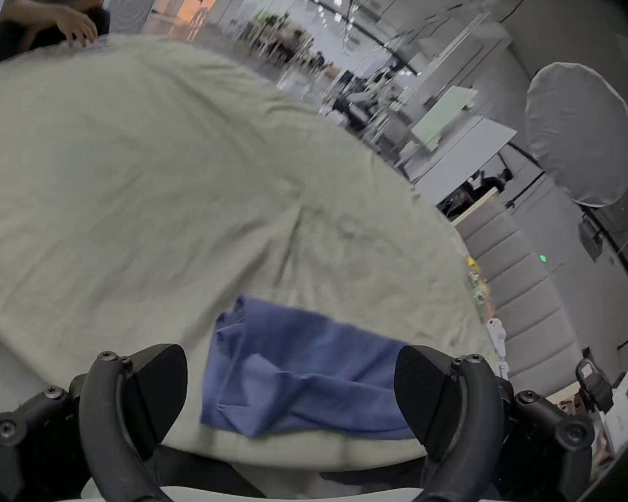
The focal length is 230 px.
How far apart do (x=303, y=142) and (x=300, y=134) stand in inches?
1.63

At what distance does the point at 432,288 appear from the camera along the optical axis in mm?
512

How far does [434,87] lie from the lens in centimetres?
424.0

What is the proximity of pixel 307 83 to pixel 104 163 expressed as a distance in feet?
18.372

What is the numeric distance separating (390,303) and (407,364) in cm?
28.1

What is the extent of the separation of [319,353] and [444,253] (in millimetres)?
720

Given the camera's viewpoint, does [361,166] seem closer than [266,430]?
No

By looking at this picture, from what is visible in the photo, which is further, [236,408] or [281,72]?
[281,72]

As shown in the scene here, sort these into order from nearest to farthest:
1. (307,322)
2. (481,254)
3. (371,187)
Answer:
(307,322), (371,187), (481,254)

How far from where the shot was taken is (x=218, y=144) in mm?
311

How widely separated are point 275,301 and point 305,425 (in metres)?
0.125

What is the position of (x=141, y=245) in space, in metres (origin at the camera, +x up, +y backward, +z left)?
(0.004, -0.167, 0.154)

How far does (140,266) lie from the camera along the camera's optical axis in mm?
158

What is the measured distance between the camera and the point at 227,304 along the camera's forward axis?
0.635 ft

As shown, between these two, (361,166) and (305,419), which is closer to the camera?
(305,419)

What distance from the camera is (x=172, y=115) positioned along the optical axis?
0.921 ft

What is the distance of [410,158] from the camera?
4059 mm

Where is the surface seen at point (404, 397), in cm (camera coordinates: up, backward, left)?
(-6.4, -8.3, -4.1)

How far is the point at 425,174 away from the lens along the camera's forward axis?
3336 mm

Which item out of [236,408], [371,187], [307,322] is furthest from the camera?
[371,187]

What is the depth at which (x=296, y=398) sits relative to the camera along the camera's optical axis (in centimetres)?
16.8

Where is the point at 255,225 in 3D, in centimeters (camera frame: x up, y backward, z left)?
(3.0, -26.4, 7.0)

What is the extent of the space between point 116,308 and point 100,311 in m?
0.014
